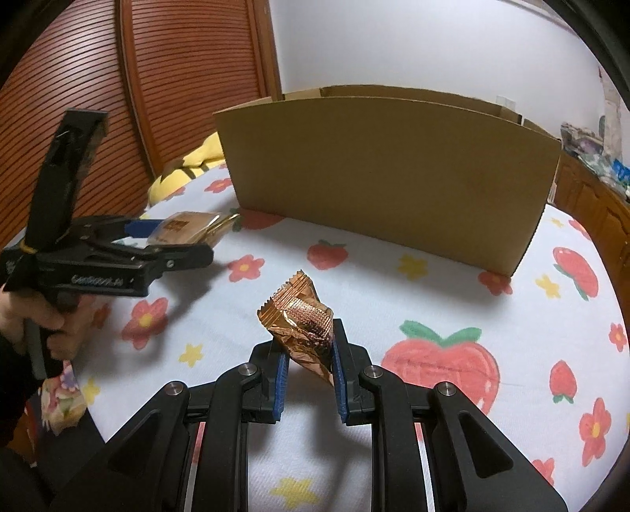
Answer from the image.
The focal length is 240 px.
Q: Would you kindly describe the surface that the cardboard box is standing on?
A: It is standing on a table with a white cover patterned with strawberries and flowers.
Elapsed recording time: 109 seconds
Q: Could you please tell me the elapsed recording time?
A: 109 seconds
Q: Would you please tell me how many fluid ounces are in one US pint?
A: 16 fluid ounces
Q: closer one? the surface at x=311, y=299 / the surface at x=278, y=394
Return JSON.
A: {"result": "surface at x=278, y=394"}
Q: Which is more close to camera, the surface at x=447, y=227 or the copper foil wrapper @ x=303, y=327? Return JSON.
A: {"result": "copper foil wrapper @ x=303, y=327"}
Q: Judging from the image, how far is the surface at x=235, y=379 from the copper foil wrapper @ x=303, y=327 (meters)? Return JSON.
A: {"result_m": 0.034}
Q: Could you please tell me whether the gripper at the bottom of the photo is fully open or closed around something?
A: Closed around something
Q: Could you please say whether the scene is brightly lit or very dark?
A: Brightly lit
